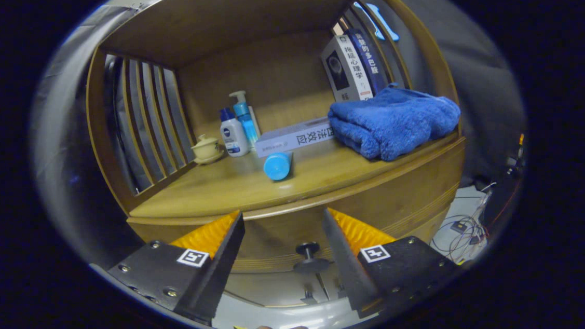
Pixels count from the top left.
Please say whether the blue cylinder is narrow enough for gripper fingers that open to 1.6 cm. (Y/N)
N
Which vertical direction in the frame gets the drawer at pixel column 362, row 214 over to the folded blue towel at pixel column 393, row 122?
up
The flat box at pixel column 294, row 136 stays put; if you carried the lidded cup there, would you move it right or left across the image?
right
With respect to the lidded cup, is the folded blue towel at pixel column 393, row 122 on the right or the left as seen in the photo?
right
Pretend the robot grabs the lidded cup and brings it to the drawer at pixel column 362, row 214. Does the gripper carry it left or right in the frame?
right
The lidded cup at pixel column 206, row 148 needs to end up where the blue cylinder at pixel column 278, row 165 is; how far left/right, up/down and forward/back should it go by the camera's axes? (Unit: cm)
18.9 to the right, 2.4 down and 21.1 back
